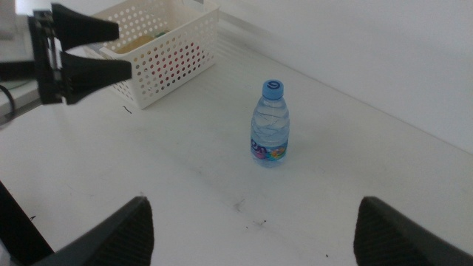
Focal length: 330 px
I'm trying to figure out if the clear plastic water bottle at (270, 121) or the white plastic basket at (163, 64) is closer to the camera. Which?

The clear plastic water bottle is closer to the camera.

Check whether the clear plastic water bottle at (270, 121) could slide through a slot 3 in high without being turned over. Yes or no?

No.

